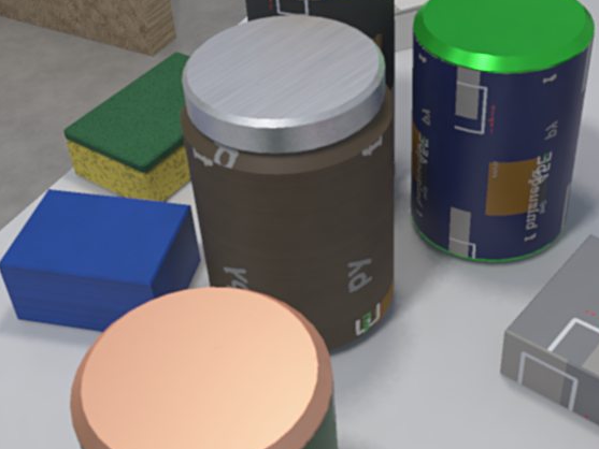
Find the depth of the jar near (295,168).
a. 14 inches
b. 24 inches
c. 71 inches
d. 41 inches

a

I want to know how far the sponge near (136,136) is from the camera.
a. 19 inches
b. 32 inches

a

Camera distance of the spot at (588,322)?
a. 15 inches
b. 40 inches
c. 9 inches
d. 25 inches

a

Give me the depth of the can near (496,115).
a. 16 inches
b. 34 inches

a

Tell me the distance from the viewpoint to the spot at (140,157).
a. 47 inches
b. 19 inches
c. 73 inches
d. 30 inches

b

